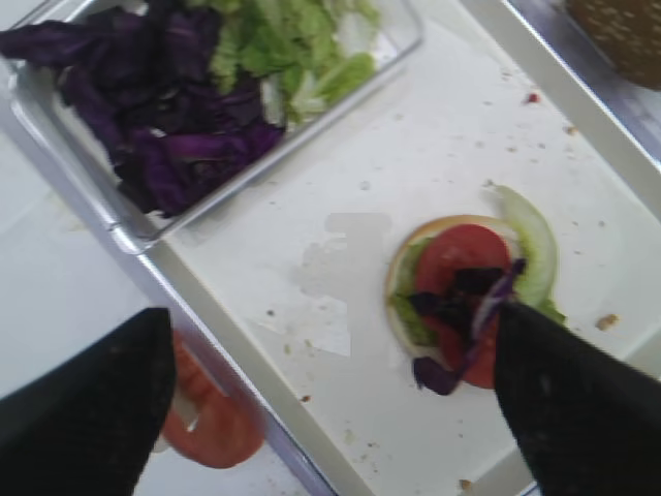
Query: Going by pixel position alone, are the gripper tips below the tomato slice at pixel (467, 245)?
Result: Yes.
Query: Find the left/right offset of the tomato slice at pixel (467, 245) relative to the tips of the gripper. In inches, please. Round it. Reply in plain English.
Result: The lateral shift required before the jaws line up with the tomato slice at pixel (467, 245) is 3 inches to the right.
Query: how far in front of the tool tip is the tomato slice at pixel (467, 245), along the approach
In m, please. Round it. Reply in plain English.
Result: To be level with the tomato slice at pixel (467, 245), the gripper must still advance 0.15 meters.
